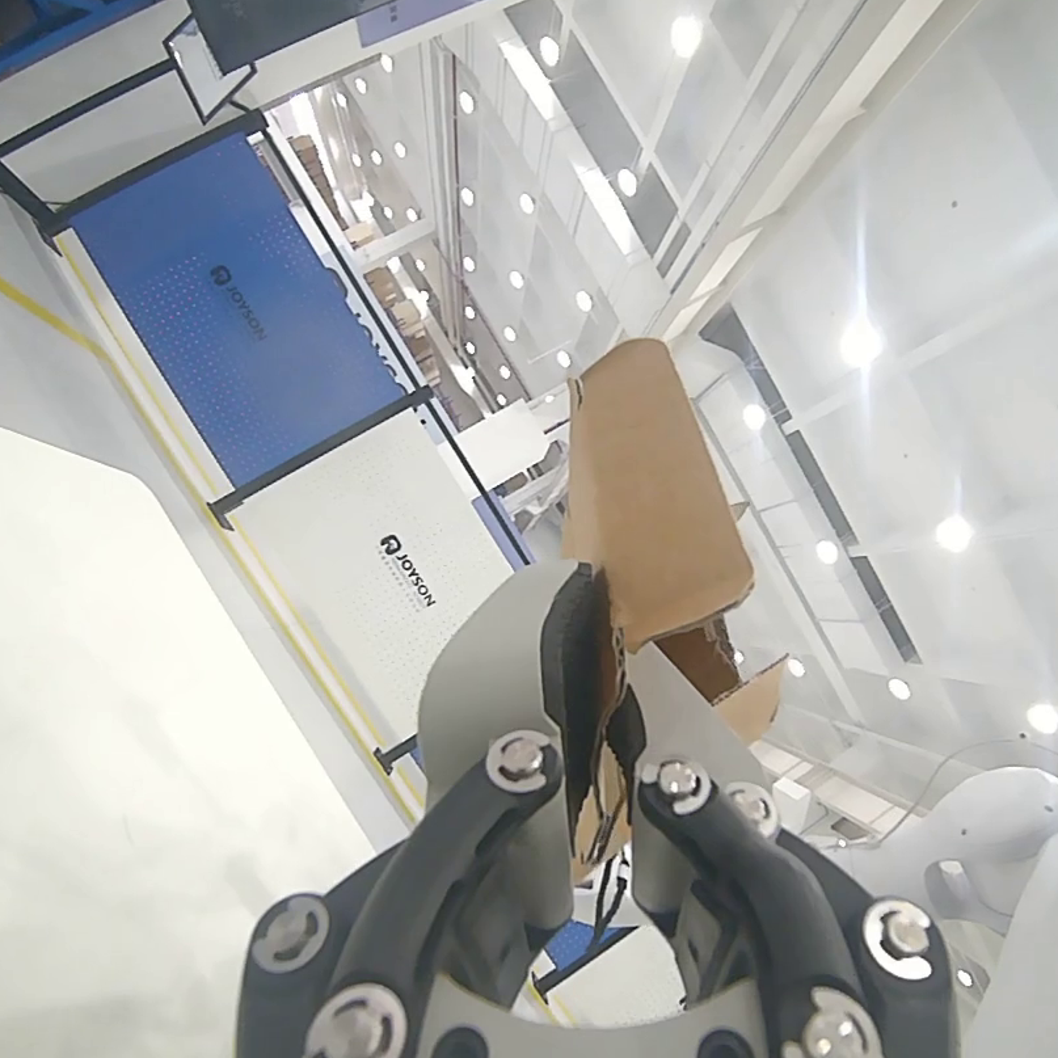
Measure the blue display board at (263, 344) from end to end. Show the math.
Physical size ~ 145.7 cm
Edges: (157, 171), (321, 438)
Apparent size = sqrt((321 - 157)**2 + (438 - 171)**2) = 313 px
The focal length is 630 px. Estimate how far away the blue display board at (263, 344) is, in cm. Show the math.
Depth = focal length * physical size / apparent size = 630 * 145.7 / 313 = 293.3 cm
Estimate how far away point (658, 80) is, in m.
3.967
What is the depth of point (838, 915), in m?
0.074
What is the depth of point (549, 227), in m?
5.676
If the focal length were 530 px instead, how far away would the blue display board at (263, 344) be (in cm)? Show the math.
Depth = focal length * physical size / apparent size = 530 * 145.7 / 313 = 246.7 cm
